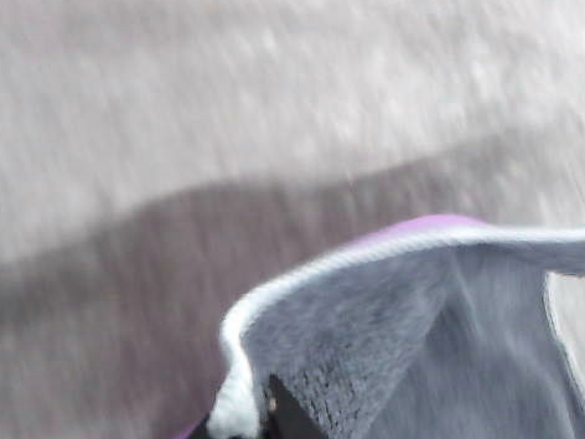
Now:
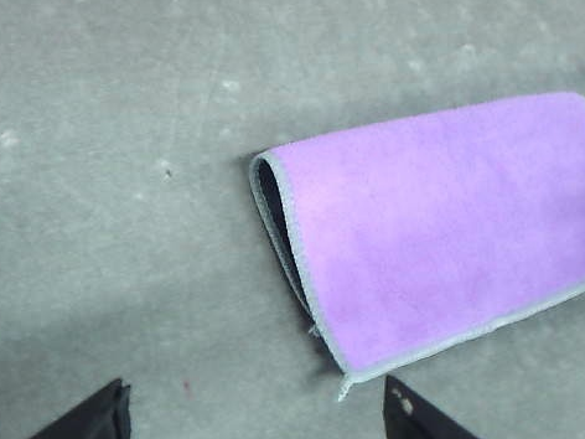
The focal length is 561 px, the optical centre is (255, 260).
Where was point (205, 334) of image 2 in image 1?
out of view
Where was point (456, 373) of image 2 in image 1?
out of view
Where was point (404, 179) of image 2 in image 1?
out of view
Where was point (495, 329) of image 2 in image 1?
out of view
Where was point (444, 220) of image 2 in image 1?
out of view
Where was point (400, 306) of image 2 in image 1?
out of view
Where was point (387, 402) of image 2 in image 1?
on the gripper
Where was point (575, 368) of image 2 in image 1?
out of view
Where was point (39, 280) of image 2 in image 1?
out of view
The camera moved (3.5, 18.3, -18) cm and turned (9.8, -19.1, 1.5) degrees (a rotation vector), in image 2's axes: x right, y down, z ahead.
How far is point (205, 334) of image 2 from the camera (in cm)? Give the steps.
Same point in image 1: out of view, so can't triangulate
Depth ≈ 28.2 cm
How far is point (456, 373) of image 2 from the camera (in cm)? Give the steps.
Same point in image 1: out of view, so can't triangulate
Depth ≈ 31.0 cm
